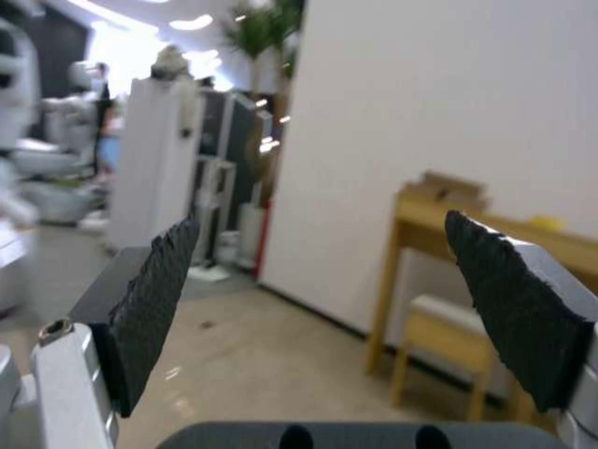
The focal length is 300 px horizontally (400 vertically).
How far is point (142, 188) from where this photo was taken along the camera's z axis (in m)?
2.113

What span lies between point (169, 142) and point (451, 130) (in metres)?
1.836

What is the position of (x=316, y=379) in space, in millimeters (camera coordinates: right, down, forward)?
(80, 568, 1472)

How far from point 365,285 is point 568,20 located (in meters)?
1.549

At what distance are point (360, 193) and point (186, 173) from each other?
1282mm

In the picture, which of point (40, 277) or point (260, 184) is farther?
point (260, 184)

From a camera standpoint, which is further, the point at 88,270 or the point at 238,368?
the point at 88,270

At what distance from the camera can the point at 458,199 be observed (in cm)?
146.5

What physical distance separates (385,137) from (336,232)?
59.2 centimetres

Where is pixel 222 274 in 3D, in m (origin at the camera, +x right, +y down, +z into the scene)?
(-0.660, 0.321, 2.565)

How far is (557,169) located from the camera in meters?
1.630

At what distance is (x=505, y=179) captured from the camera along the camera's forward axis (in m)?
1.730

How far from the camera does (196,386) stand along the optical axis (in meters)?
1.180

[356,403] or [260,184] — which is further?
[260,184]

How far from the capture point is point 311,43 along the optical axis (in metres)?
2.319

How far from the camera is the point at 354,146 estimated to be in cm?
213.4

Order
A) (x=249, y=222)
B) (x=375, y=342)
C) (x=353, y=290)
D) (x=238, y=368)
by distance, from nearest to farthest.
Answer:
(x=238, y=368) < (x=375, y=342) < (x=353, y=290) < (x=249, y=222)

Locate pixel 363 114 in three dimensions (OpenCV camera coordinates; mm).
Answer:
(438, -566, 2111)

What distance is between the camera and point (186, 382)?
1180 mm

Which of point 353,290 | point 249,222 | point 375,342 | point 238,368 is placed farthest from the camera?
point 249,222

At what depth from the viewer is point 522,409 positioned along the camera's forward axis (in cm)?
132.8

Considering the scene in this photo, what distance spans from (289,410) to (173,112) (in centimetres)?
163.7

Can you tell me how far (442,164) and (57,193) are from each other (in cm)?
302.2
